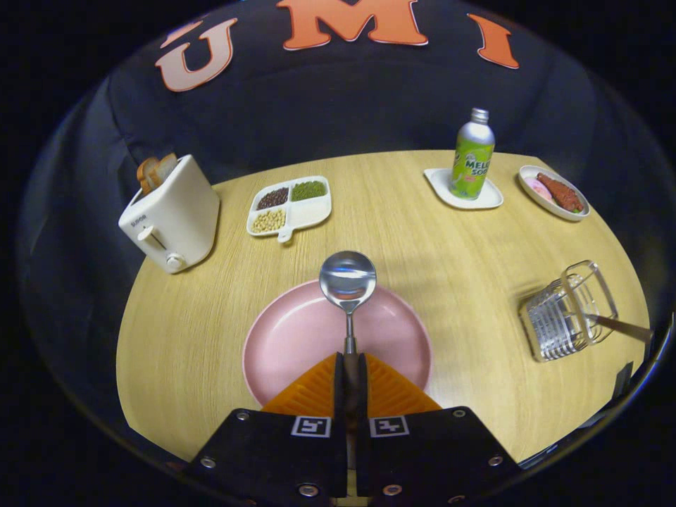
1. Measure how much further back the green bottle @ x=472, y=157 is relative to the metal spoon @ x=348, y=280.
That's about 0.131 m.
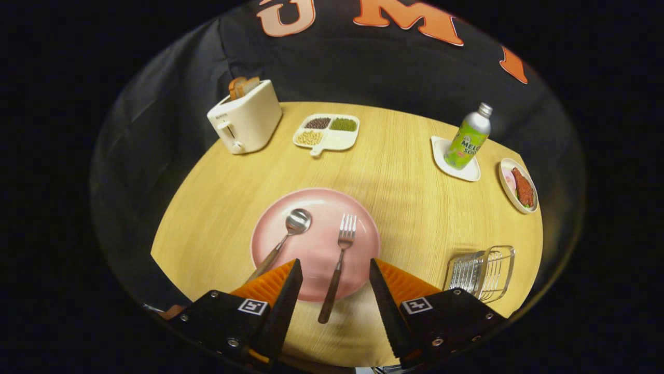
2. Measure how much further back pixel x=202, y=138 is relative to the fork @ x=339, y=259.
That's about 0.457 m.
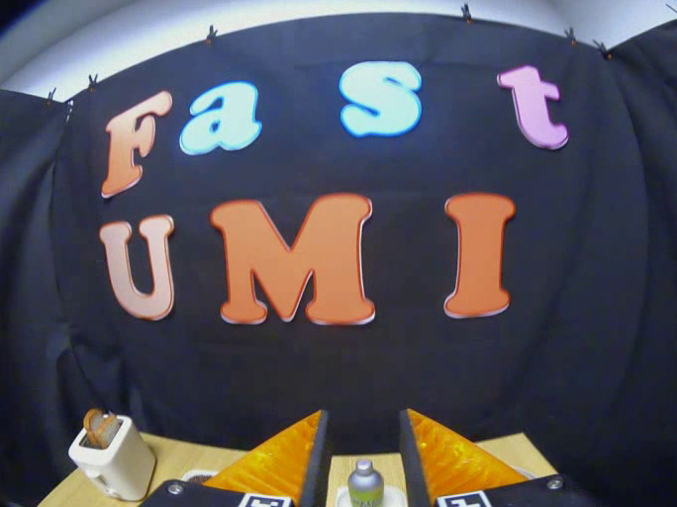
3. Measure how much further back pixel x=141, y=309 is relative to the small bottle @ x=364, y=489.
That's about 0.394 m.
